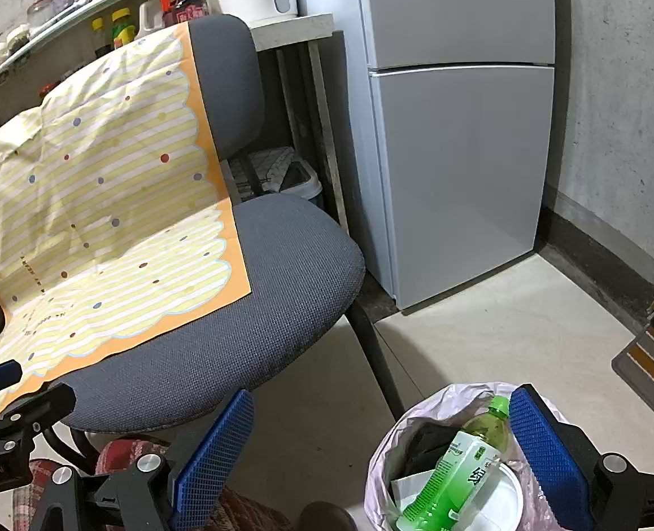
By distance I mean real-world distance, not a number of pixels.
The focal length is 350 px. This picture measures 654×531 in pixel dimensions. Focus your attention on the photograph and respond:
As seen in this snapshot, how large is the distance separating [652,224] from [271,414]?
1.062 m

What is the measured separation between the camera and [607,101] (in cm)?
58.7

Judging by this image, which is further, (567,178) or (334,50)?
(567,178)

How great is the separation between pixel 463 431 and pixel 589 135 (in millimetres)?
842

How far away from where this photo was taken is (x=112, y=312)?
1.284 ft

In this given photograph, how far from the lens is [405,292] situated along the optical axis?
0.868 m

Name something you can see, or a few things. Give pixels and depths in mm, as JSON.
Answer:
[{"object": "green plastic bottle", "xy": [453, 482], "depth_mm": 316}, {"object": "white paper plate", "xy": [498, 522], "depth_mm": 310}, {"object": "white fridge", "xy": [456, 110], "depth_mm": 622}]

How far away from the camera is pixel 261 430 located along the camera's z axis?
0.720 metres

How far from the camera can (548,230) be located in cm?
96.0

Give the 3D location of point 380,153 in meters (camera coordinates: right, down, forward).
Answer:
(0.100, -0.223, 0.662)

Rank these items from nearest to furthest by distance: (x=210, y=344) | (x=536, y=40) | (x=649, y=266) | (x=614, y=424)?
1. (x=210, y=344)
2. (x=614, y=424)
3. (x=536, y=40)
4. (x=649, y=266)

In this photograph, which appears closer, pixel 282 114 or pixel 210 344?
pixel 210 344

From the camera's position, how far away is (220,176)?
58.9 centimetres

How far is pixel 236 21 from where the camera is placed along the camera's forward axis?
488 mm

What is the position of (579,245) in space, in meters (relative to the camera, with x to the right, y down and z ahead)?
(0.754, -0.077, 0.853)

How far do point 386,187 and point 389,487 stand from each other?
553 mm

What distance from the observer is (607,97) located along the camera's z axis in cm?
58.2

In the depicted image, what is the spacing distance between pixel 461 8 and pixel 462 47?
0.087 metres
